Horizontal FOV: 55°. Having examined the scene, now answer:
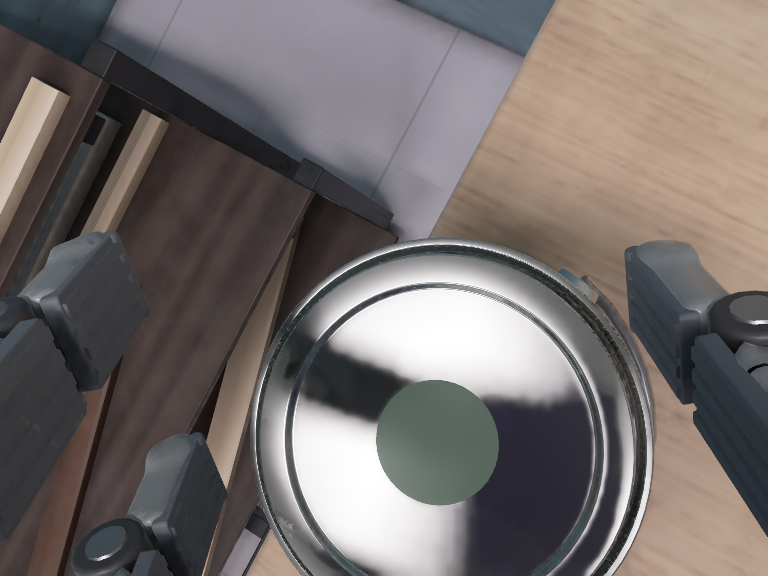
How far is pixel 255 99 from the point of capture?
128.9cm

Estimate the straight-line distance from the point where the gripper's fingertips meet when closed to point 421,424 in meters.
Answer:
0.04

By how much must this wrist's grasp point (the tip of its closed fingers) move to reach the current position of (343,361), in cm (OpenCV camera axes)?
(-1.3, 0.4, 3.5)

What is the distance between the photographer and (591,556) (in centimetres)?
16.9

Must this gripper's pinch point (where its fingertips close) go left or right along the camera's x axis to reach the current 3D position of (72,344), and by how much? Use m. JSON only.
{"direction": "left", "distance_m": 0.058}

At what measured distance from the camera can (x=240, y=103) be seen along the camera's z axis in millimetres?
1295

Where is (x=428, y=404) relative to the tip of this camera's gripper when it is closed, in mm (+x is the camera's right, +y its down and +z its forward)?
(8, 14, 28)

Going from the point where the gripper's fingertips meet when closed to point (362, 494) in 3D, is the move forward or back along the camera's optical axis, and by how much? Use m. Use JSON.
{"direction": "forward", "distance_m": 0.031}

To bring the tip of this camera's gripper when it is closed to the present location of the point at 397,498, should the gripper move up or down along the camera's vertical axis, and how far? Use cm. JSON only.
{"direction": "down", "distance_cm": 3.8}

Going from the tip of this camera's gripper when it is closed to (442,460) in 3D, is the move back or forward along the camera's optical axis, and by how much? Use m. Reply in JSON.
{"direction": "forward", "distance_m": 0.027}

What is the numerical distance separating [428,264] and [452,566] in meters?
0.07

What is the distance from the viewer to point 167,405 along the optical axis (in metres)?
0.90

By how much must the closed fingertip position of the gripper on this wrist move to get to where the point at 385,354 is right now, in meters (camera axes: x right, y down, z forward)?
(-0.002, 0.002, 0.032)

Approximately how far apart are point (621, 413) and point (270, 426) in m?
0.09

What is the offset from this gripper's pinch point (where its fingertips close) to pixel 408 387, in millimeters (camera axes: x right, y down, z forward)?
(3, 10, 30)

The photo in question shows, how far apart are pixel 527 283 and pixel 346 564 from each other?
0.275ft

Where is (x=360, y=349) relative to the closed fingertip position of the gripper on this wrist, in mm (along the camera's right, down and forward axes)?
(-9, 1, 34)

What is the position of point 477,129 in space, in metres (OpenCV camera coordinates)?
(0.152, -0.258, 1.188)

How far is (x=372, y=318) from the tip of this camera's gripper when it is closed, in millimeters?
35

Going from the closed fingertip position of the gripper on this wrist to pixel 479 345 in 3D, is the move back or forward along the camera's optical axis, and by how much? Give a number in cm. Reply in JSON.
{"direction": "forward", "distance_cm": 2.6}
